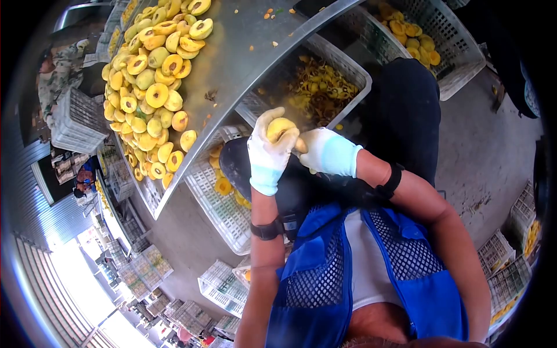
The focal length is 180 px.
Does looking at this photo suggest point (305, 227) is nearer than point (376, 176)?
No

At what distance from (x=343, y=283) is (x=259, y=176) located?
0.22m

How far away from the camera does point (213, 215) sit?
808 millimetres

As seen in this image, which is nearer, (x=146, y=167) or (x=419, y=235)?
(x=419, y=235)

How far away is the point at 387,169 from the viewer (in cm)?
25.7

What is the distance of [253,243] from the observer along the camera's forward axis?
1.182 feet

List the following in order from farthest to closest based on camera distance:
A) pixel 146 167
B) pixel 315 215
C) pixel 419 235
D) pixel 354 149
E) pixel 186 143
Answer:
pixel 146 167 > pixel 186 143 > pixel 315 215 > pixel 354 149 > pixel 419 235

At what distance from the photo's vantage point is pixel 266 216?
342 mm

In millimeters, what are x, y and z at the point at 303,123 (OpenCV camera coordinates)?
(110, -235, 702)

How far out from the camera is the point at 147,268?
5.596ft

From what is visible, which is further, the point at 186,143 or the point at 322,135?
the point at 186,143

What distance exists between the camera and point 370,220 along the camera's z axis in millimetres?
275

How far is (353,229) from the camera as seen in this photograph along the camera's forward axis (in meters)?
0.30

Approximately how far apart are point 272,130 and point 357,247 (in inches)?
9.74

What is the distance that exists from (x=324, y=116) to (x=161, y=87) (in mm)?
575

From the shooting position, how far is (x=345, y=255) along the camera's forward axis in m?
0.24

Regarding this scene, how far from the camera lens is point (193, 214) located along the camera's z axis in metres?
1.32

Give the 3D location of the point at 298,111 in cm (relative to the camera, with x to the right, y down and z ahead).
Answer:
(8.8, -28.4, 69.1)

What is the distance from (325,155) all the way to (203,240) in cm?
144.4

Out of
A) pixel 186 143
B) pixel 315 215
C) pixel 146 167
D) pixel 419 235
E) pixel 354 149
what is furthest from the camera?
pixel 146 167

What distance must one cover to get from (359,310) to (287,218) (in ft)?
0.75

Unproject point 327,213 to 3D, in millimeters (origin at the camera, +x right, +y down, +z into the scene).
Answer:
(113, 75, 380)

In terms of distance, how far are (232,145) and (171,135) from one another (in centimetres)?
32.8
